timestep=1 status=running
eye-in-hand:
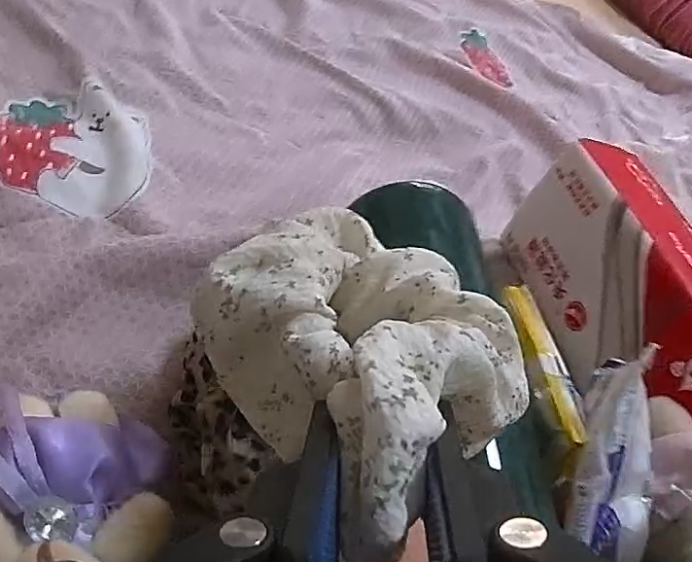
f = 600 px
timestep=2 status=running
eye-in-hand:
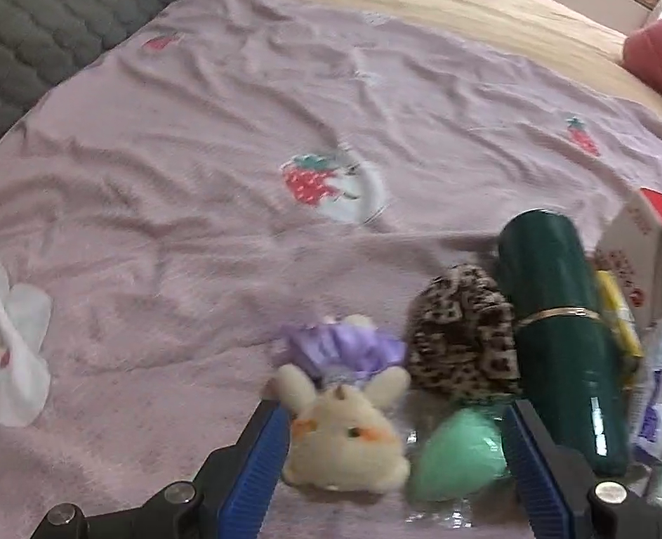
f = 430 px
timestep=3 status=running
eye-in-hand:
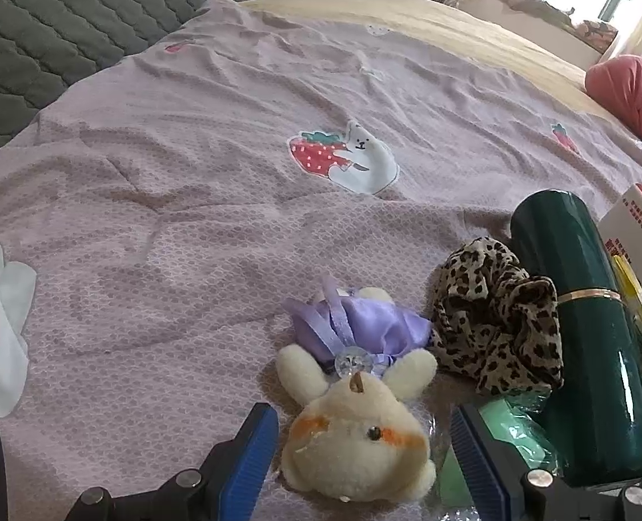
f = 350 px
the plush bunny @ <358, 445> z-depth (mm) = 112
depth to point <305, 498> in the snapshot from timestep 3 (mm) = 120
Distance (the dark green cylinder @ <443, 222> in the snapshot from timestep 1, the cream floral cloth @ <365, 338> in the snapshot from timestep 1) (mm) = 134
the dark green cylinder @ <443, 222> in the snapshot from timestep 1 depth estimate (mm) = 242
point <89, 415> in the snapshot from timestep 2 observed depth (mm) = 191
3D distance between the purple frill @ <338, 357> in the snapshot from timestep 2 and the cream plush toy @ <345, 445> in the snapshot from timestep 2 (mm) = 49
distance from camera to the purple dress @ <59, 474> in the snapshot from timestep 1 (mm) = 151
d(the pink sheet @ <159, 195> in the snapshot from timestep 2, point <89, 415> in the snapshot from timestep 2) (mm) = 167
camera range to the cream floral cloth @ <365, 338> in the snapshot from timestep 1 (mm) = 118
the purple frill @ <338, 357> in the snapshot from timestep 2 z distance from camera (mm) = 220
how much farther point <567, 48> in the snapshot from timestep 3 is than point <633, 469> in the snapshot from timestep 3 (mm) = 1865
